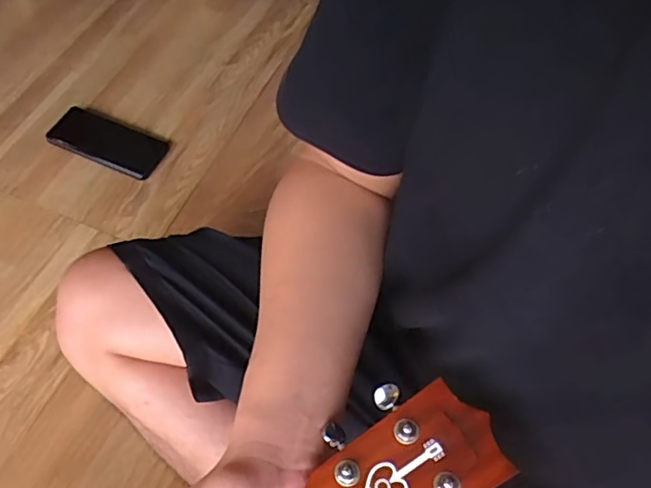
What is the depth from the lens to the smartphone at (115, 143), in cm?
83.5
